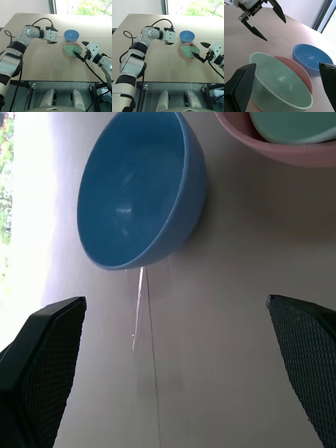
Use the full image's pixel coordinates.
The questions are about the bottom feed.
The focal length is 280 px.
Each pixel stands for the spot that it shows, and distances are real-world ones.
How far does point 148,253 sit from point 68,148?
389 millimetres

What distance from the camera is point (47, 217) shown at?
502 mm

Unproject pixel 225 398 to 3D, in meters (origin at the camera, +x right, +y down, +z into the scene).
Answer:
(0.039, 0.082, 0.191)

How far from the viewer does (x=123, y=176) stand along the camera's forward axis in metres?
0.251

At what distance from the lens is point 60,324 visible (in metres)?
0.076

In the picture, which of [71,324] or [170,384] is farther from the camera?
[170,384]

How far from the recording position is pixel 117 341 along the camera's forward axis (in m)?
0.291

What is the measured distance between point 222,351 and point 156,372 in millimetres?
76

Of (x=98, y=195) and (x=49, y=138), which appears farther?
(x=49, y=138)

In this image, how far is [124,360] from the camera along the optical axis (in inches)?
11.01

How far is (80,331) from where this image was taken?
0.090m

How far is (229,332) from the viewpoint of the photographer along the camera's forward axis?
0.193 meters

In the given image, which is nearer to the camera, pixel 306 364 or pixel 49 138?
pixel 306 364

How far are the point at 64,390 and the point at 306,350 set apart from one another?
7.0cm

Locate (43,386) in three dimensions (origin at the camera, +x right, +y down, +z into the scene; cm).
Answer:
(-3.0, 2.6, 6.4)

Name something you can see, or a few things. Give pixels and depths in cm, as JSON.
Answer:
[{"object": "blue bowl", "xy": [138, 190], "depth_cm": 25.5}]

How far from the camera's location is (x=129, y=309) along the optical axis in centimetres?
28.1

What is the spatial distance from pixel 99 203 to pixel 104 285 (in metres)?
0.102
